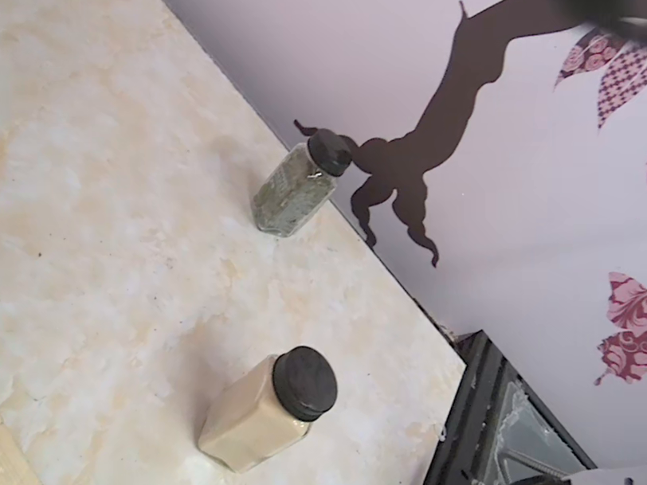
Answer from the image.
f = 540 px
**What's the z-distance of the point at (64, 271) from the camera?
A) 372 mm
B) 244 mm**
A) 372 mm

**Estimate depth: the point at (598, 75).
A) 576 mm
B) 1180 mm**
A) 576 mm

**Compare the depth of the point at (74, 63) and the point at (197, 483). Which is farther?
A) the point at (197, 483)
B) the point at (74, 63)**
B) the point at (74, 63)

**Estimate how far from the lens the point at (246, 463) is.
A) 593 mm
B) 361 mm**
B) 361 mm

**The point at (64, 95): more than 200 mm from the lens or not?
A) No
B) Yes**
B) Yes

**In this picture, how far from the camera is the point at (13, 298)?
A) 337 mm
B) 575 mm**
A) 337 mm

